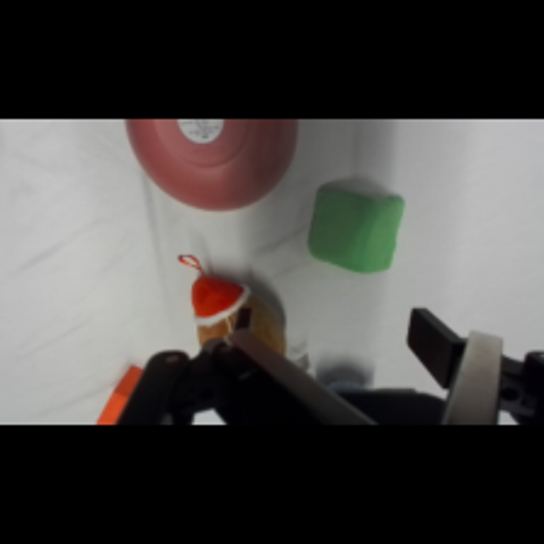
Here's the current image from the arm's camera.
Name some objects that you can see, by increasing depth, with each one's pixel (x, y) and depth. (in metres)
1. red bowl: [202, 163]; 0.263 m
2. green block: [353, 231]; 0.301 m
3. plush toy with santa hat: [217, 304]; 0.301 m

